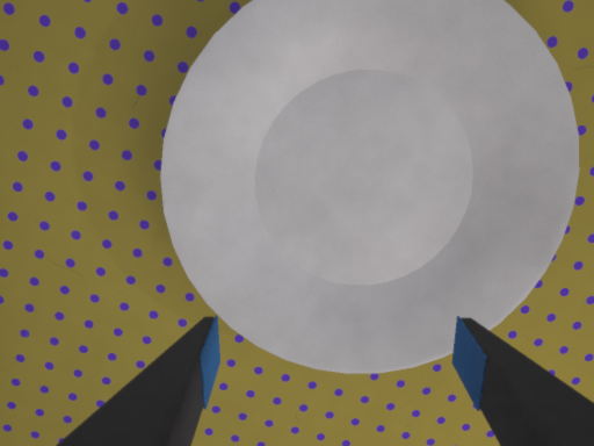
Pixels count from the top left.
<question>What is the depth value of the plate at [369, 174]?
a: 12.1cm
b: 22.9cm
c: 43.6cm
d: 6.3cm</question>
<answer>b</answer>
<question>What's the depth of point [139, 339] in this frame?
a: 8.5cm
b: 12.3cm
c: 17.8cm
d: 25.7cm</question>
<answer>d</answer>
<question>From where this photo was taken, how far away is point [465, 127]?
a: 3.8cm
b: 12.3cm
c: 6.8cm
d: 22.3cm</question>
<answer>d</answer>
